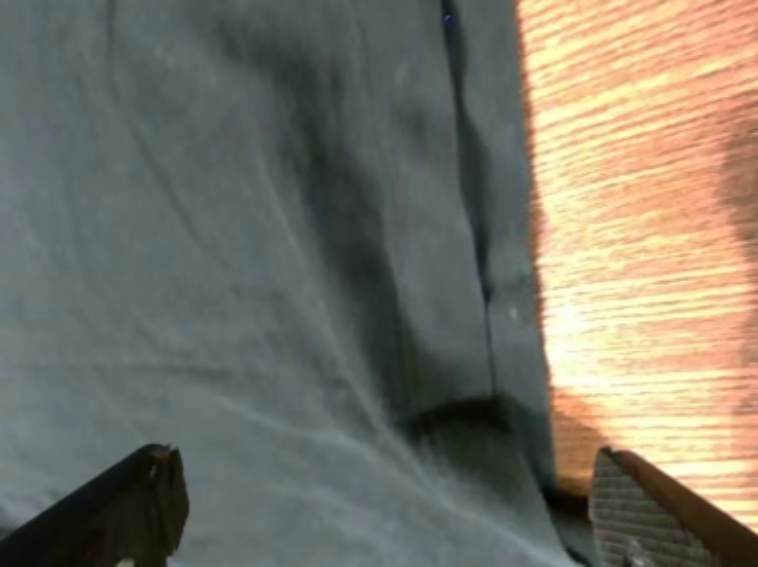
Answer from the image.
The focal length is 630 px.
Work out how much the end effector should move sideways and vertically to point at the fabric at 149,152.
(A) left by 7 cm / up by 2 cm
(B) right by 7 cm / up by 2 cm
(A) left by 7 cm / up by 2 cm
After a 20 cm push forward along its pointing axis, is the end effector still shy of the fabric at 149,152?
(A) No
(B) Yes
(A) No
